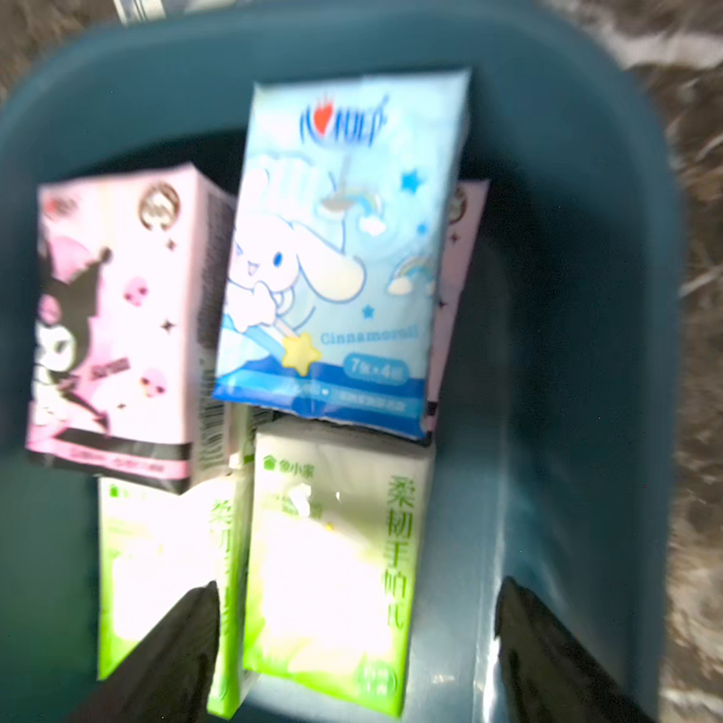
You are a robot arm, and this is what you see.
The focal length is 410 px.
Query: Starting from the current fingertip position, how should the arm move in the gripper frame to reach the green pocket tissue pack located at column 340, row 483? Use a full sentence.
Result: I can touch the green pocket tissue pack located at column 340, row 483 with my fingertips by moving 0.00 metres to the left, 0.01 metres up and 0.03 metres forward.
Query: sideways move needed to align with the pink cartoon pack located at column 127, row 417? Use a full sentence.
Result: Centering the tool tip on the pink cartoon pack located at column 127, row 417 calls for a sideways translation of 0.06 metres to the left.
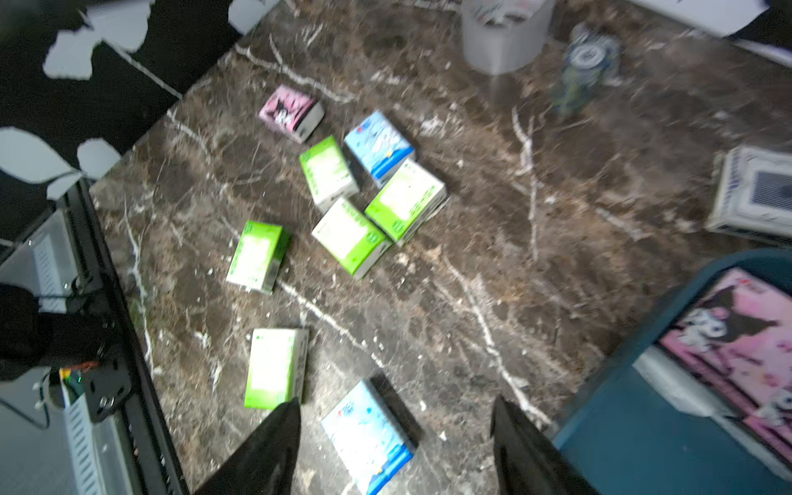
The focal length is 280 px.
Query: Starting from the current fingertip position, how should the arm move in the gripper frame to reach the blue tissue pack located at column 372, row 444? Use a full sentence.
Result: I can touch the blue tissue pack located at column 372, row 444 with my fingertips by moving 0.02 metres to the left, 0.16 metres down and 0.09 metres forward.
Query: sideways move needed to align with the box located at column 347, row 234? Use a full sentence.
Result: Centering the tool tip on the box located at column 347, row 234 calls for a sideways translation of 0.05 metres to the left.
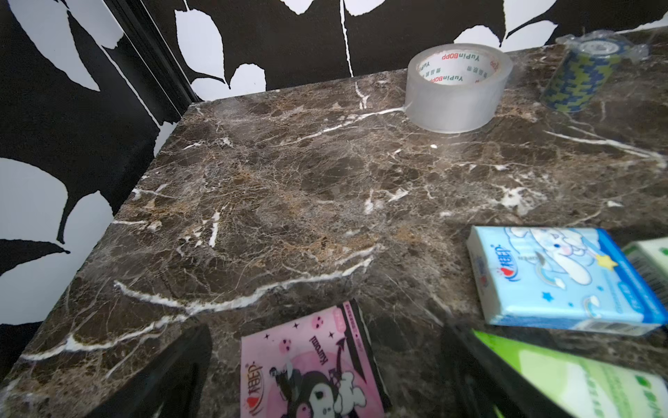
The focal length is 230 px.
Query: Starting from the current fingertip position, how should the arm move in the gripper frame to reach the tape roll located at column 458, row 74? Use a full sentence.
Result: I can touch the tape roll located at column 458, row 74 with my fingertips by moving 0.16 metres to the right, 0.09 metres up and 0.26 metres forward.
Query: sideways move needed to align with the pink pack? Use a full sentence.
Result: Centering the tool tip on the pink pack calls for a sideways translation of 0.01 metres to the left.
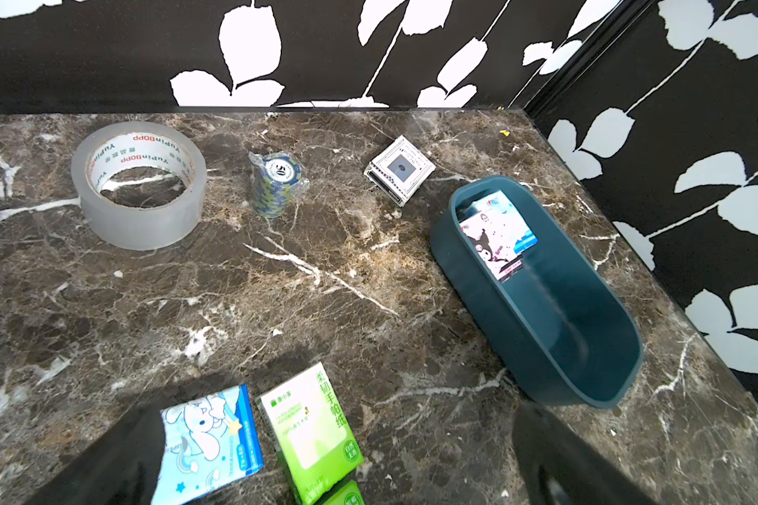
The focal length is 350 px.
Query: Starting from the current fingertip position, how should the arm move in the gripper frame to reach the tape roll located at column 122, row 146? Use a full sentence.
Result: I can touch the tape roll located at column 122, row 146 with my fingertips by moving 0.20 metres to the left, 0.01 metres up and 0.24 metres forward.
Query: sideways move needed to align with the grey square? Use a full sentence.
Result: Centering the tool tip on the grey square calls for a sideways translation of 0.07 metres to the right.
